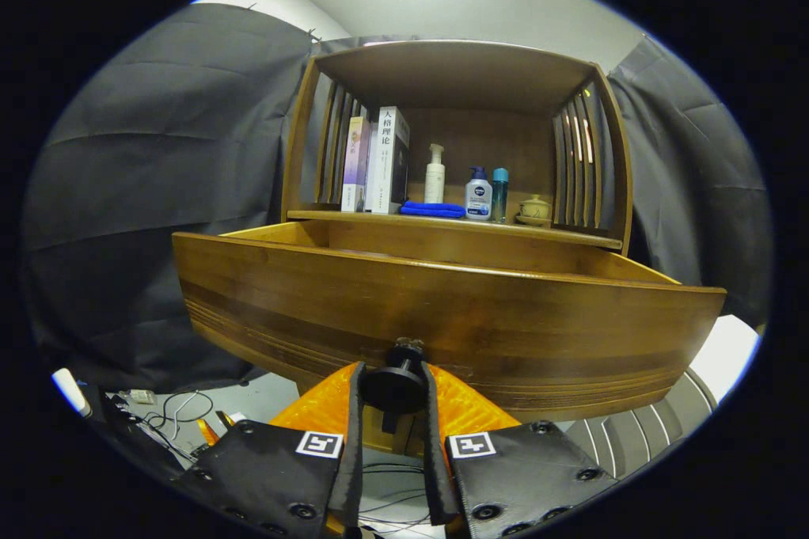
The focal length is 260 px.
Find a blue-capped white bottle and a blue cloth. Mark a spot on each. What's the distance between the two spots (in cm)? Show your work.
Blue-capped white bottle: at (478, 187), depth ≈ 54.5 cm
Blue cloth: at (426, 209), depth ≈ 52.5 cm
Difference in the image plane ≈ 14.1 cm
Depth difference = 54.5 − 52.5 = 2.0 cm
Straight-line distance = √(difference in the image plane² + depth difference²) = √(14.1² + 2.0²) = 14.2 cm
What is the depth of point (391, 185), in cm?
50.3
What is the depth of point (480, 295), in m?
0.149
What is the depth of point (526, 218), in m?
0.549
